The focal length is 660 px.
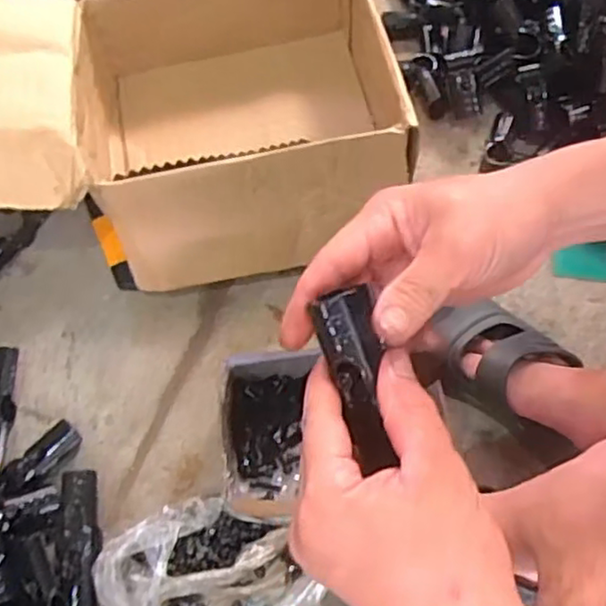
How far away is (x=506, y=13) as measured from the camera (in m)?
0.804

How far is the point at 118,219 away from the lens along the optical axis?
2.254 feet

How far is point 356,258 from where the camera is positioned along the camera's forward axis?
0.349m

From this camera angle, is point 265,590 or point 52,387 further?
point 52,387

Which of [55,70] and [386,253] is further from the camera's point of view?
[55,70]

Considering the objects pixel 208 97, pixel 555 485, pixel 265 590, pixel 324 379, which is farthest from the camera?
pixel 208 97

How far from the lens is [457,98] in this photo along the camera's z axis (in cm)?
79.5

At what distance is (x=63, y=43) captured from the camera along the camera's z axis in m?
0.756

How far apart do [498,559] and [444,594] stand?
0.092ft

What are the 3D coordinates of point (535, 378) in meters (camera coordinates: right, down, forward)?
(0.211, 0.068, 0.594)

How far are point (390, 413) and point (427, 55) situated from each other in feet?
2.146

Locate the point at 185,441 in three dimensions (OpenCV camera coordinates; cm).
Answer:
(-12.0, 14.1, 69.1)

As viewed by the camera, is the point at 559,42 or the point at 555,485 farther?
the point at 559,42

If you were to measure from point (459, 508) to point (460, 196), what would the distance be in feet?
0.500

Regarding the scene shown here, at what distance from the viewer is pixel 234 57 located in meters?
0.891

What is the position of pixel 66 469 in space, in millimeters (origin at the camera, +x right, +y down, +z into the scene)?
(-236, 166, 681)

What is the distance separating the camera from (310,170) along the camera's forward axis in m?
0.668

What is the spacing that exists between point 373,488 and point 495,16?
0.711 m

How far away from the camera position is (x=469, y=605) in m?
0.269

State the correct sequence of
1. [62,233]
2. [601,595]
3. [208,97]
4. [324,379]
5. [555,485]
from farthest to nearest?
[208,97] → [62,233] → [555,485] → [601,595] → [324,379]

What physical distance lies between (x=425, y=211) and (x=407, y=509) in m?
0.147

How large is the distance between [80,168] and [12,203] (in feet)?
0.251

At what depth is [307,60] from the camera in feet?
2.962
